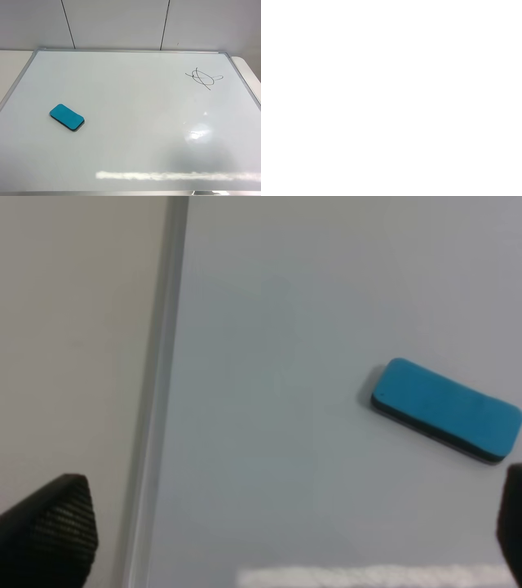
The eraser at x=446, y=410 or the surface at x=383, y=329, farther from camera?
the surface at x=383, y=329
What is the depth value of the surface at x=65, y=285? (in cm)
47.0 cm
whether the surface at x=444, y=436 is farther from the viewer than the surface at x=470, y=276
no
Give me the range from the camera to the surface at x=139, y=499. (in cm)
40.0 cm
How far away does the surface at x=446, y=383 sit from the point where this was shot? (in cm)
41.3 cm
